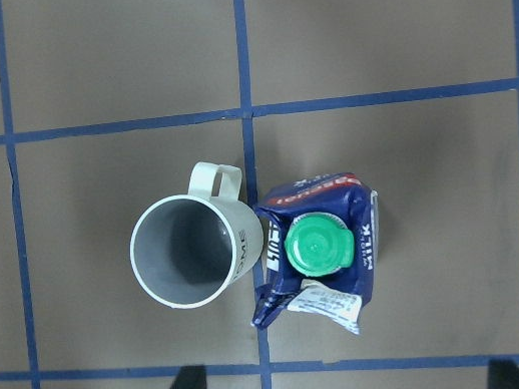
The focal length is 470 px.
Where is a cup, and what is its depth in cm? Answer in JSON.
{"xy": [197, 240], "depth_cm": 43.3}
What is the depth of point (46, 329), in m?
0.465
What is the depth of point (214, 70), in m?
0.428
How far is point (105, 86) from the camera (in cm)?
44.3
